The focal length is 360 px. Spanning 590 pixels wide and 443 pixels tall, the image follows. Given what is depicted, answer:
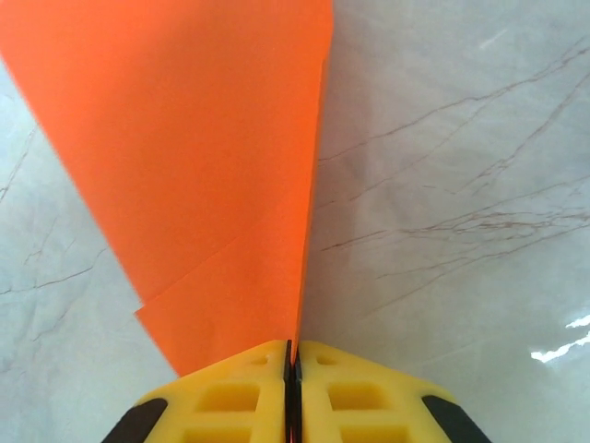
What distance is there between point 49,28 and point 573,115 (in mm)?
156

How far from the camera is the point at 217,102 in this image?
0.328 ft

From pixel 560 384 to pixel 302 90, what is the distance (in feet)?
0.30

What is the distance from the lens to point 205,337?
10.8 cm

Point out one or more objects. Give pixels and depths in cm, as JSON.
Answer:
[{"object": "paper", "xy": [203, 166], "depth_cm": 10.3}]

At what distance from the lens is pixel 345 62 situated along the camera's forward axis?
0.301ft

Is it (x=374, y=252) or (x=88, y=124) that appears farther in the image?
(x=88, y=124)

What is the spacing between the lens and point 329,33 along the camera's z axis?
0.09m

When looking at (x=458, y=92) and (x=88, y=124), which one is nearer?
(x=458, y=92)

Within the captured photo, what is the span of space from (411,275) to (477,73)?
0.05 m

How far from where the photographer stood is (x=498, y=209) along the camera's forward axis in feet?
0.27

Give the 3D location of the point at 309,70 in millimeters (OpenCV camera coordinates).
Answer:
(5, -39, 93)

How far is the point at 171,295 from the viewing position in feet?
0.37

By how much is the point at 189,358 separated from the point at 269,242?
0.154 feet

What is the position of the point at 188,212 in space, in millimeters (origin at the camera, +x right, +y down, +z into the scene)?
(-30, -3, 106)

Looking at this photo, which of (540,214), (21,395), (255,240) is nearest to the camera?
(540,214)

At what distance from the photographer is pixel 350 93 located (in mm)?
92

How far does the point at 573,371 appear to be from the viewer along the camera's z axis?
0.08 m
